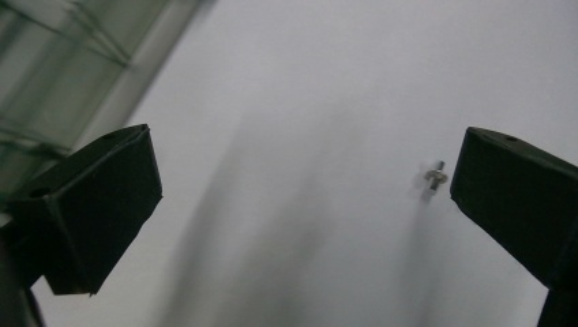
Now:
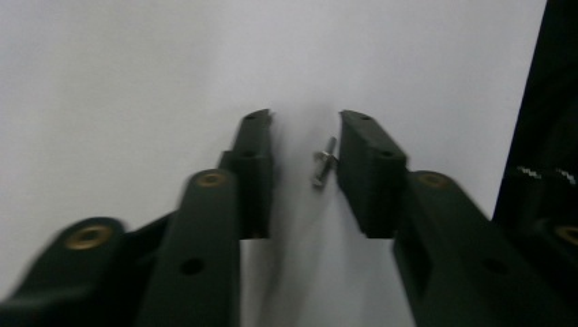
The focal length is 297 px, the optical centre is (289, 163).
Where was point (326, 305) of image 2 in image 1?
[420, 291]
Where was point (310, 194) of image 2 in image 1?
[418, 198]
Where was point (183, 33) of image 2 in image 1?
[339, 59]
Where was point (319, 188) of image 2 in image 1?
[427, 198]
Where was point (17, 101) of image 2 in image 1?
[210, 85]
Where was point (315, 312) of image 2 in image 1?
[411, 295]
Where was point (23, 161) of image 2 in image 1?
[206, 129]
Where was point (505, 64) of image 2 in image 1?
out of view
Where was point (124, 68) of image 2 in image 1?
[292, 76]
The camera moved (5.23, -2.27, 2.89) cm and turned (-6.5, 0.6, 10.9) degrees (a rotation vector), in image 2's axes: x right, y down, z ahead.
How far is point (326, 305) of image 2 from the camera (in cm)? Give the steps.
In image 1: (420, 291)
Lens distortion: small
Corrected for the turn = (420, 291) rotated by (6.5, -0.6, -10.9) degrees = (429, 227)
Disparity in x = 429 - 326 = 103 px
Pixels from centre = 429 - 289 = 140 px
Depth = (focal length * move right - pixels from centre * move ahead) / disparity = (297 * 5.23 - 140 * 2.89) / 103 = (1553.31 - 404.6) / 103 = 1148.71 / 103 = 11.2 cm
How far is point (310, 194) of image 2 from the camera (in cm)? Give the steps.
In image 1: (418, 198)
Lens distortion: small
Corrected for the turn = (418, 198) rotated by (6.5, -0.6, -10.9) degrees = (415, 140)
Disparity in x = 415 - 310 = 105 px
Pixels from centre = 415 - 289 = 126 px
Depth = (focal length * move right - pixels from centre * move ahead) / disparity = (297 * 5.23 - 126 * 2.89) / 105 = (1553.31 - 364.14) / 105 = 1189.17 / 105 = 11.3 cm
